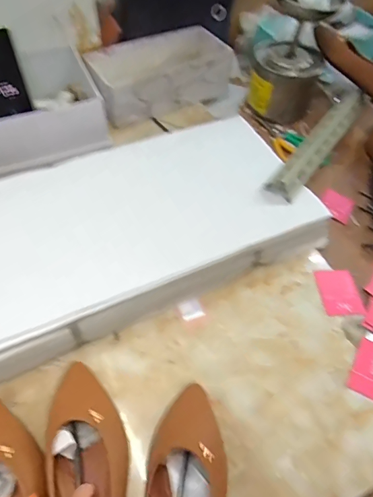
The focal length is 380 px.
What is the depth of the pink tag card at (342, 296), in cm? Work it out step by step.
Edge pixels: (314, 272), (364, 314)
Physical span: about 9.4 cm
Span in the image = sqrt((364 - 314)^2 + (314 - 272)^2) = 65 px
Depth = focal length * physical span / span in the image = 380 * 9.4 / 65 = 55.0 cm
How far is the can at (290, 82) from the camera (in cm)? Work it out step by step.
Edge pixels: (284, 41), (284, 125)
Physical span: about 17.6 cm
Span in the image = 125 - 41 = 84 px
Depth = focal length * physical span / span in the image = 380 * 17.6 / 84 = 79.6 cm
